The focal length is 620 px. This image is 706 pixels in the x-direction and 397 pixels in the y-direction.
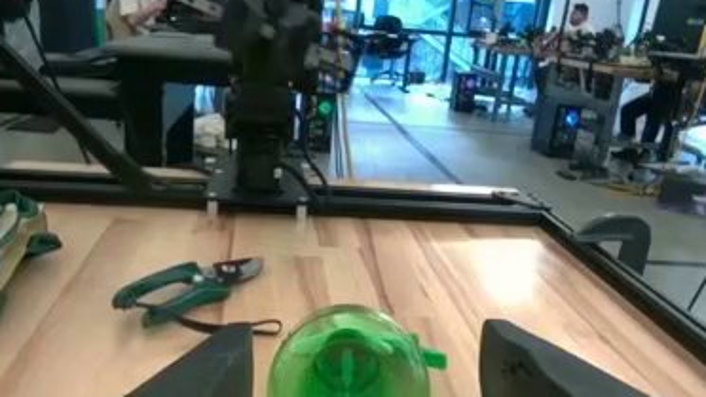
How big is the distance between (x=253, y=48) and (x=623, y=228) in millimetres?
461

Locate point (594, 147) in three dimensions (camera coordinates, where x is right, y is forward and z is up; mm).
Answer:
(1847, 4883, 385)

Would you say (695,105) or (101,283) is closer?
(101,283)

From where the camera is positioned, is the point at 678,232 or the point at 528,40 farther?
the point at 528,40

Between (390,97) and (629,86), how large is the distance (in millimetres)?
1974

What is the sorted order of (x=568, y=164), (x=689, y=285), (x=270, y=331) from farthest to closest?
(x=568, y=164)
(x=689, y=285)
(x=270, y=331)

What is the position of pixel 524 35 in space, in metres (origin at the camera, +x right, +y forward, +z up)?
(1.493, 5.607, 1.421)

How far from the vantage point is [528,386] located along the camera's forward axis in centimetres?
8.7

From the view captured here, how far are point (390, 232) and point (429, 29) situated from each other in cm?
519.0

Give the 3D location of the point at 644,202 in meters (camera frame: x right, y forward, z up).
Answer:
(1.954, 4.274, -0.033)

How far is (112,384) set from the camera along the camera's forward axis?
389 millimetres

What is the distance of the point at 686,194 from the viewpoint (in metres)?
4.244

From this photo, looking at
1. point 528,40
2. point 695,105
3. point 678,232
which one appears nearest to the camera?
point 678,232

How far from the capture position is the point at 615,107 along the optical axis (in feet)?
15.722

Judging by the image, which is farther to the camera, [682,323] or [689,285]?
[689,285]

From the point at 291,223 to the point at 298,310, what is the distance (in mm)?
220

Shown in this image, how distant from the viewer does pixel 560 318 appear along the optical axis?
0.557m

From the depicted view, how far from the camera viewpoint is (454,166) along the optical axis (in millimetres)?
4535

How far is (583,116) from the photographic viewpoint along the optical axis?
5107 mm

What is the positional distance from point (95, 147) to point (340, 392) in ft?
1.619

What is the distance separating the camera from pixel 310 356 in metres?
0.322

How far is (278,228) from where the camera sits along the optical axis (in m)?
0.708

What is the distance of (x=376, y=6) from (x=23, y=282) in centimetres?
537.7
